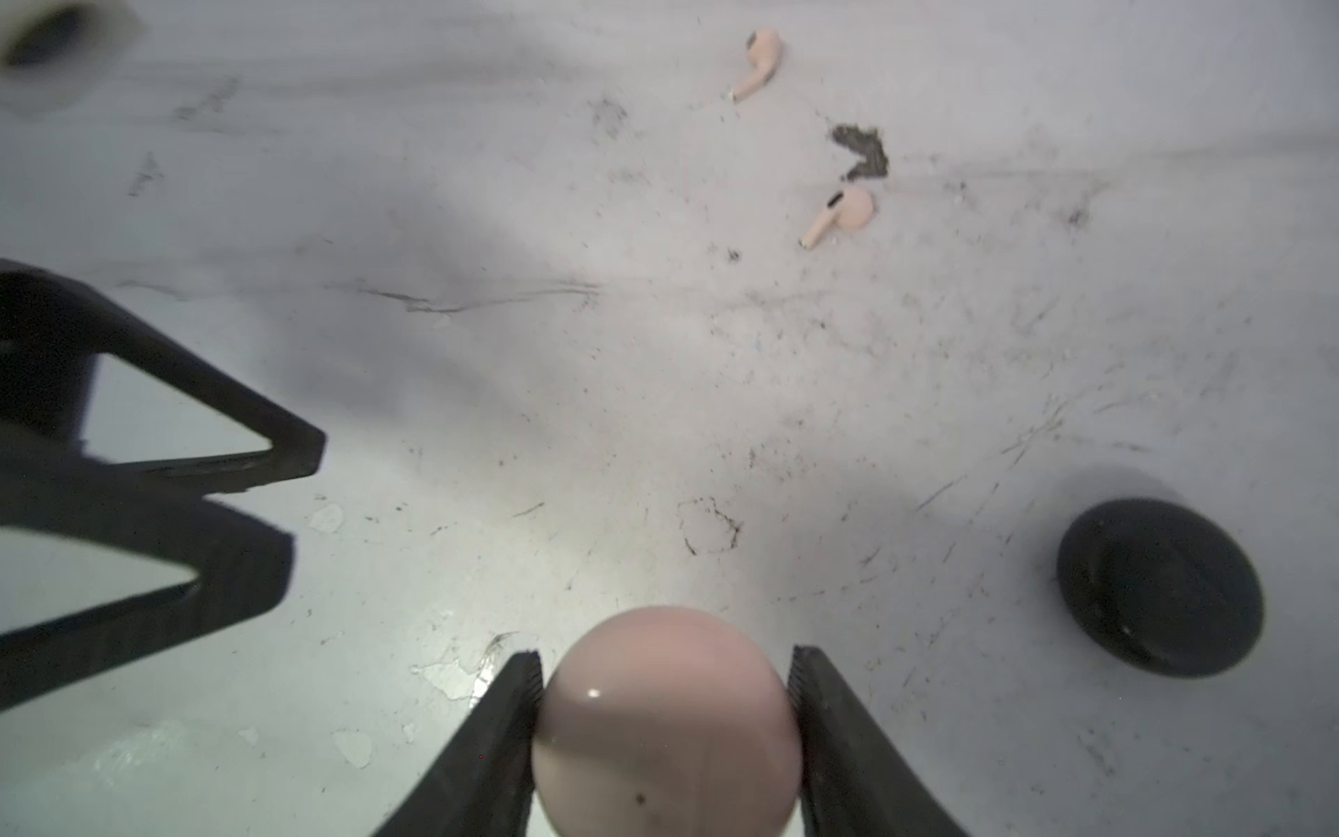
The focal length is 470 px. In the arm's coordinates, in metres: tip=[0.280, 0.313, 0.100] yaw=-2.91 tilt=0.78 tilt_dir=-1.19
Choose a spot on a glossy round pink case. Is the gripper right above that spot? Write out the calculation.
Glossy round pink case: at (667, 724)
Spot straight below the gripper: (664, 676)
Gap right in the picture ≈ 0.003 m
Gap up in the picture ≈ -0.003 m
Picture right, in the arm's axes = (cos(yaw), sin(yaw)) = (cos(-2.91), sin(-2.91)) = (-0.973, -0.230)
Picture up, in the arm's axes = (-sin(yaw), cos(yaw)) = (0.230, -0.973)
Move = gap right × picture right + gap up × picture up = 0.003 × (-0.973, -0.230) + (-0.003) × (0.230, -0.973) = (-0.004, 0.002) m
New position = tip + move = (0.280, 0.313) + (-0.004, 0.002) = (0.276, 0.315) m
Distance to move = √((-0.004)² + 0.002²) = 0.004 m
Lined up (within 0.02 m)? 0.004 < 0.02, so yes
